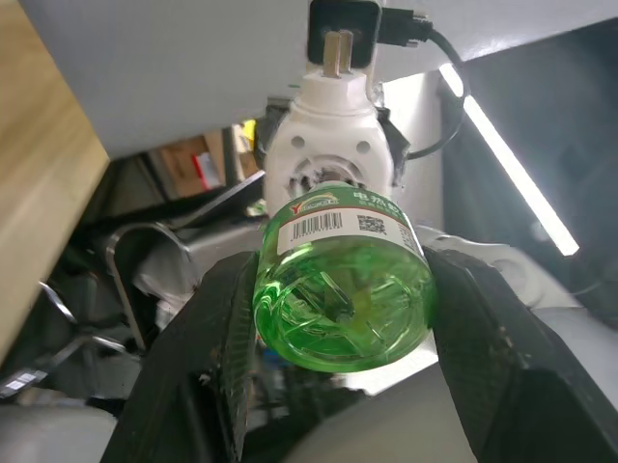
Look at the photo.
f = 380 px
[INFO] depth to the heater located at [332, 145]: 14.7 centimetres
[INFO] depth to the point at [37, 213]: 35.2 centimetres
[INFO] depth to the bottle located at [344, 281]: 8.3 centimetres
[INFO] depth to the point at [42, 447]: 29.8 centimetres
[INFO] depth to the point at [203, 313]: 7.1 centimetres
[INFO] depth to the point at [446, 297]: 8.2 centimetres
